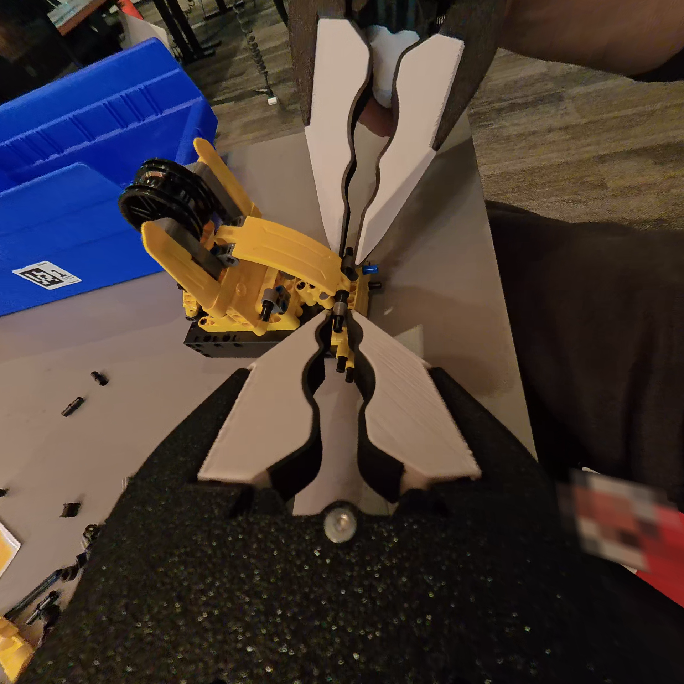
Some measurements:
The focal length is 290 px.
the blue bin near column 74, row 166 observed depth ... 17.8 centimeters
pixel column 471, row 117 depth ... 142.5 centimeters
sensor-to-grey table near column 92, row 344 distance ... 25.7 centimeters
